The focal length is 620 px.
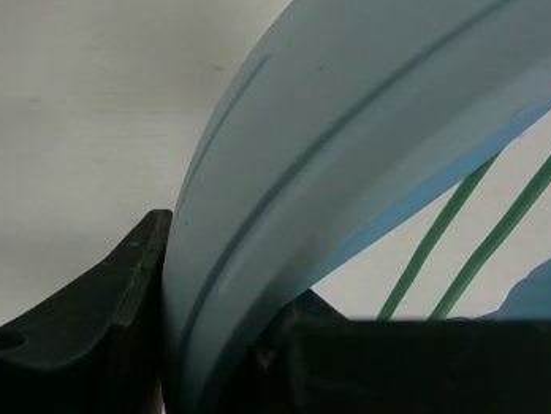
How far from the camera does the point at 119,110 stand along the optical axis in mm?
289

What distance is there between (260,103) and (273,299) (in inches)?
1.02

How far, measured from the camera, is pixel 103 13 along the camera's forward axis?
0.905ft

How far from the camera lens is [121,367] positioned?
7.4 cm

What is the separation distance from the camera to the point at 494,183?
1.291 feet

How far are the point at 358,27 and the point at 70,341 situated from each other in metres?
0.05

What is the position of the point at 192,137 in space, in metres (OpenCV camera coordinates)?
(-0.043, -0.036, 0.307)

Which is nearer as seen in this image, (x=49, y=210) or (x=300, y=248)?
(x=300, y=248)

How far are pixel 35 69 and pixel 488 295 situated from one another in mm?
306

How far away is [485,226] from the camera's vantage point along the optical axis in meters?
0.40

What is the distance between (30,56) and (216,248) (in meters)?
0.23

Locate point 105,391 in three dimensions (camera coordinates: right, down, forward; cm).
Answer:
(-1.8, 1.9, 6.5)

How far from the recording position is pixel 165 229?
0.419ft

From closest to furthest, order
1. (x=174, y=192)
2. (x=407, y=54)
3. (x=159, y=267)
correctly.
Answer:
(x=407, y=54) < (x=159, y=267) < (x=174, y=192)

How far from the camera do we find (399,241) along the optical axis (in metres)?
0.37

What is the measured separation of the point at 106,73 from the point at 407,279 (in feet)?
0.69

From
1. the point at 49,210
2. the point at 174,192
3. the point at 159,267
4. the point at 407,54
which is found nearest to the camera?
the point at 407,54

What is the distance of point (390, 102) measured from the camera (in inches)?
2.49

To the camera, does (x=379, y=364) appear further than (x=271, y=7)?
No

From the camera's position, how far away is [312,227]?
7.0cm

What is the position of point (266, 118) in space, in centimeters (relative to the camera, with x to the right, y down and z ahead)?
(-0.1, -1.2, 8.0)
